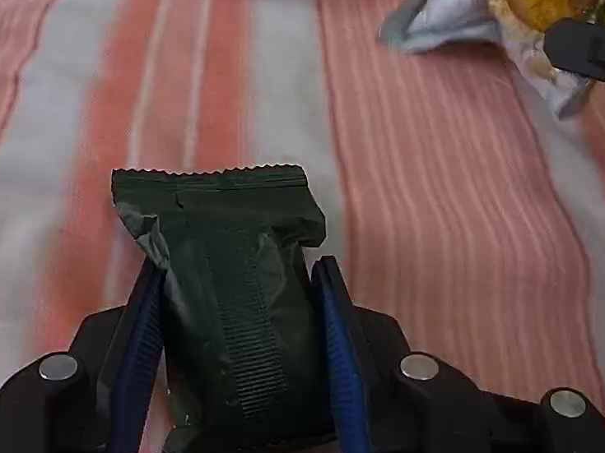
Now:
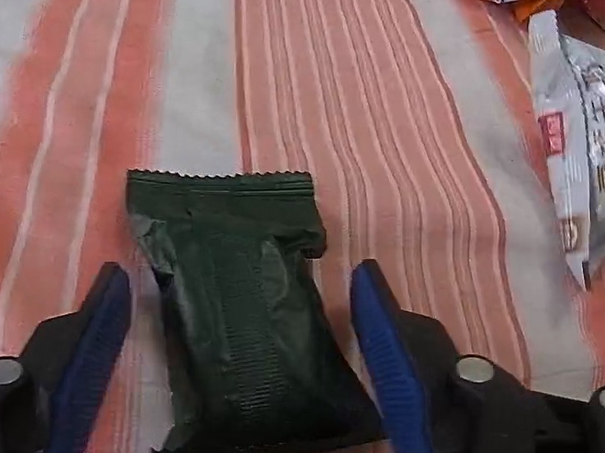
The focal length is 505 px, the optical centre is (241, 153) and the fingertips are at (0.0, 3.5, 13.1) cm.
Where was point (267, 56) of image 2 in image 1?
[357, 87]
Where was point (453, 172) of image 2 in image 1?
[546, 220]
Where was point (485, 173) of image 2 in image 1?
[572, 220]
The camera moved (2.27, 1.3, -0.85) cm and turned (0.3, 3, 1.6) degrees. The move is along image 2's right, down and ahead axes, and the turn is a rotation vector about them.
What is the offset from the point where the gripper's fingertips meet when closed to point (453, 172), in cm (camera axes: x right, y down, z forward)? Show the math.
Match in image 1: (546, 220)
Lens distortion: too large to triangulate
Depth by eye ≈ 16.4 cm
Right of the camera ≈ 7.4 cm
Down from the camera ≈ 0.7 cm
From the fingertips = (right, down, depth) − fingertips = (7.4, 0.7, 16.4) − (0.0, 3.5, 13.1) = (7.4, -2.8, 3.3) cm
Between the fingers? no
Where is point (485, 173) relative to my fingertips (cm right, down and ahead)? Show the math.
Match in image 1: (572, 220)
Lens distortion: too large to triangulate
Depth by eye ≈ 16.6 cm
Right of the camera ≈ 8.7 cm
Down from the camera ≈ 0.7 cm
From the fingertips = (right, down, depth) − fingertips = (8.7, 0.7, 16.6) − (0.0, 3.5, 13.1) = (8.7, -2.8, 3.5) cm
Between the fingers? no
